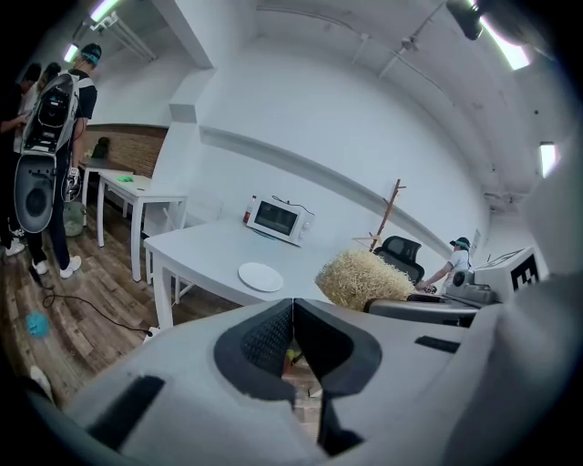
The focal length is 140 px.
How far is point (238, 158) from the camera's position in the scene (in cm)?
127.6

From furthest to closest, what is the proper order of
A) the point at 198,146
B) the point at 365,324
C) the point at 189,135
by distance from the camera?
the point at 198,146 → the point at 189,135 → the point at 365,324

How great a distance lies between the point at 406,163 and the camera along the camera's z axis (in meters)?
1.184

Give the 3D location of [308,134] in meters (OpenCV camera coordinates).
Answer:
(0.158, -0.923, 1.126)

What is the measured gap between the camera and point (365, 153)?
3.827 feet

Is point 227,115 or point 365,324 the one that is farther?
point 227,115

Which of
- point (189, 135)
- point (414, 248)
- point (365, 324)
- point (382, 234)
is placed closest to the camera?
point (365, 324)

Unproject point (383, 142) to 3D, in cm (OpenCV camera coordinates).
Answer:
(97.9, -95.5, 114.0)

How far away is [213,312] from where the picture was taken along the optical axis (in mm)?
936

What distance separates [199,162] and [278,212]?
118.5 centimetres

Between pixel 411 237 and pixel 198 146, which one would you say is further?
pixel 411 237

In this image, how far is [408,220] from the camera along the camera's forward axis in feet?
4.733

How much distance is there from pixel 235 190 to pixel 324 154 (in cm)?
95.5

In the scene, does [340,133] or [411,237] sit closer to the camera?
[340,133]

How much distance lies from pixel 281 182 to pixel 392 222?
1390 mm

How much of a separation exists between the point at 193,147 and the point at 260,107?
0.815 metres

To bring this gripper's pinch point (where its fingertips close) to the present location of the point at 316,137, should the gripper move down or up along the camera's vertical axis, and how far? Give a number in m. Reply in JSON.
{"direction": "up", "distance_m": 0.944}

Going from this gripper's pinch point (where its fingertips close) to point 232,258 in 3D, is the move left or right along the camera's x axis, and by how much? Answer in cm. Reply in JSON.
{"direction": "left", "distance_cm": 22.5}

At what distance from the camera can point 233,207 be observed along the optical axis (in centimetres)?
136.7

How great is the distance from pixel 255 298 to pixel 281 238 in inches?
25.94

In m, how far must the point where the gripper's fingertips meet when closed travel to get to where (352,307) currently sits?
0.049

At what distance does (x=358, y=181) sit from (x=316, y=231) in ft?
2.172

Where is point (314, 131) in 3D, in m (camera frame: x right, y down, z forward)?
(0.220, -0.956, 1.121)

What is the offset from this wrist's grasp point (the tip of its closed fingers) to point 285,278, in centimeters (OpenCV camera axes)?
(-3.0, 11.9, 38.0)

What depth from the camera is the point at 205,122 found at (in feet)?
3.467

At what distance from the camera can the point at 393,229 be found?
4.837ft

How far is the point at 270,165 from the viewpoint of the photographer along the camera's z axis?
1300 mm
